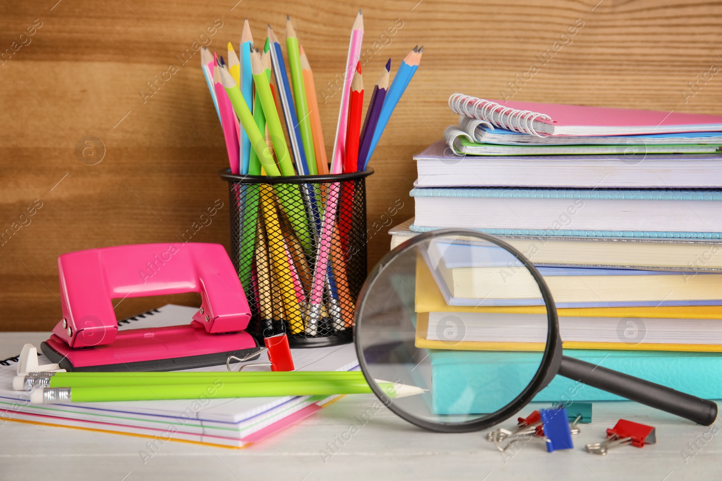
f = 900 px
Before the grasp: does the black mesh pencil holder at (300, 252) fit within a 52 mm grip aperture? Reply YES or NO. NO
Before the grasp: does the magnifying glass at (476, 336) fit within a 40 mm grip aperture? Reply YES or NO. NO
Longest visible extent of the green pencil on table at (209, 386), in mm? roughly 186 mm
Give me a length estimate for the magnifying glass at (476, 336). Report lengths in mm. roughly 176 mm
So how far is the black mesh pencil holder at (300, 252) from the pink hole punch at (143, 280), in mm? roughly 91 mm
